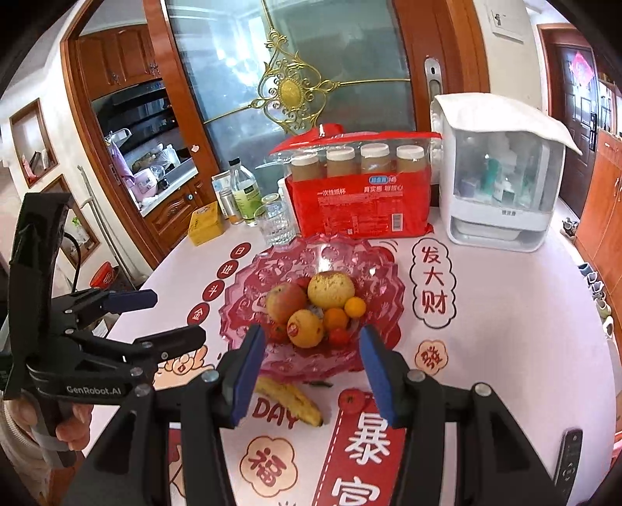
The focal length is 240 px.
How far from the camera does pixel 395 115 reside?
46.3 cm

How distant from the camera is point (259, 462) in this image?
0.229m

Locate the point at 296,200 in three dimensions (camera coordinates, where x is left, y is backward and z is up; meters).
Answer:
(0.032, -0.470, 0.137)

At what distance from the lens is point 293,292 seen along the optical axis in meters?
0.364

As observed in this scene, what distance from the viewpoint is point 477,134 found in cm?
27.4

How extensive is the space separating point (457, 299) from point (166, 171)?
6.013 feet

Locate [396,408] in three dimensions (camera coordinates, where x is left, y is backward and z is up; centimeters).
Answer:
(-2.9, -6.7, -4.8)

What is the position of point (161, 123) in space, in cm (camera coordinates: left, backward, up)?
(140.9, -158.9, 134.6)

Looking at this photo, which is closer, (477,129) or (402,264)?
(477,129)

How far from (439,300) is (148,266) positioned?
63.26 inches

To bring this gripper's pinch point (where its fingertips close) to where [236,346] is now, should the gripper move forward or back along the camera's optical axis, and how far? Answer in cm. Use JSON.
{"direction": "forward", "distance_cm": 16.9}

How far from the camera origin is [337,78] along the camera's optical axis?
43.1 centimetres

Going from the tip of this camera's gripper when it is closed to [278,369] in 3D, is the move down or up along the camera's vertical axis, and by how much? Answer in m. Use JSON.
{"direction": "down", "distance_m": 0.087}

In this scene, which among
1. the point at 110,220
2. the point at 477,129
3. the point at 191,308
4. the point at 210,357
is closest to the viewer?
the point at 477,129

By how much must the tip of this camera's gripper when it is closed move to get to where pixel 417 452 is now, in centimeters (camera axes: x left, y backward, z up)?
(-2.7, 8.5, -1.3)

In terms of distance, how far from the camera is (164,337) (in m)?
0.123

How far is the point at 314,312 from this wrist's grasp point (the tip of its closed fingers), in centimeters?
26.5

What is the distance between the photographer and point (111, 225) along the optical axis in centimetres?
114.5

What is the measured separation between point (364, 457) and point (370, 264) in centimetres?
29.0

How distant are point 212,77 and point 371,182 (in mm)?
565

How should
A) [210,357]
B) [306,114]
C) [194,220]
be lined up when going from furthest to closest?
[194,220] → [306,114] → [210,357]

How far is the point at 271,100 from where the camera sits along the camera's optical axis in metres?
0.510

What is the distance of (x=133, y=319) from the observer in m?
0.488

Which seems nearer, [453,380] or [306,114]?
[453,380]

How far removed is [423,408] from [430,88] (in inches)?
23.43

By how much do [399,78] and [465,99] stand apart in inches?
8.30

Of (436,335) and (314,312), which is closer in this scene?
(436,335)
